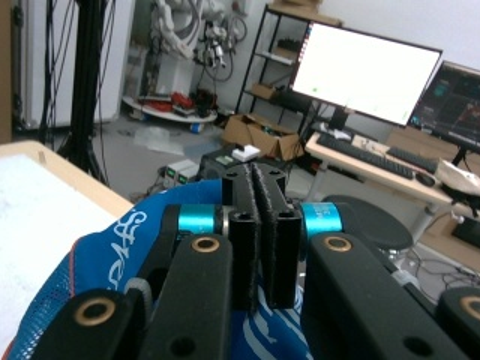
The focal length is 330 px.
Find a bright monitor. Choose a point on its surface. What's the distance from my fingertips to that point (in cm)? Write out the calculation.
Where the fingertips would meet: pixel (241, 198), depth ~ 11.2 cm
Bright monitor: pixel (362, 71), depth ~ 158.7 cm
Ahead = object depth - fingertip depth = 158.7 - 11.2 = 147.5 cm
Right of the fingertips ~ 70.6 cm
Down from the fingertips ~ -53.6 cm
Total distance = sqrt(ahead**2 + right**2 + down**2) = sqrt(147.5**2 + 70.6**2 + (-53.6)**2) = 172.1 cm
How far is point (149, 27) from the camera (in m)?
3.10
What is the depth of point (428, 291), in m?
1.84
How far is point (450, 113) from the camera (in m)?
1.54
